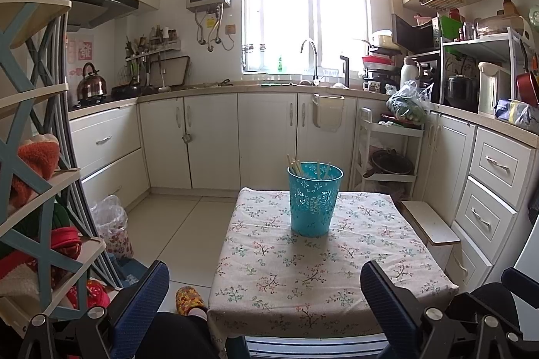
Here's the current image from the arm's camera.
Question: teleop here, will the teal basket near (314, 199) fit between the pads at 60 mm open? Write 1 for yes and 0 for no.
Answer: 0

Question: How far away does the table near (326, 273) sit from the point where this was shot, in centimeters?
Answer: 46.4 cm or so.

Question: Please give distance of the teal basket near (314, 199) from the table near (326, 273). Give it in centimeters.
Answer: Looks like 16.9 cm.

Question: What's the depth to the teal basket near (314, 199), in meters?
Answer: Estimated at 0.534 m.

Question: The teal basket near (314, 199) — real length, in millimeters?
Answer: 198 mm end to end.

